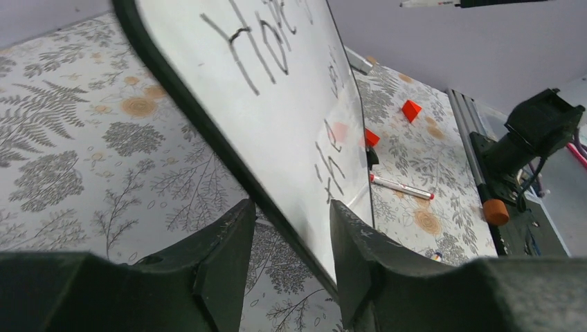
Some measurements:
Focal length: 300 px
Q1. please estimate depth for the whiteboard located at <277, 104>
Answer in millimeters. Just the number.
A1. 157

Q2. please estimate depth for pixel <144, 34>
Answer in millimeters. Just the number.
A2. 82

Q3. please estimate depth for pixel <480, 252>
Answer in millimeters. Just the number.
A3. 404

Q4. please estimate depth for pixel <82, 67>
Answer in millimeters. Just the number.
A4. 394

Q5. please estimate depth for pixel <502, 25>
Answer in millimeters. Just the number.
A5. 690

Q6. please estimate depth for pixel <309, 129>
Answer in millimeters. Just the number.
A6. 197

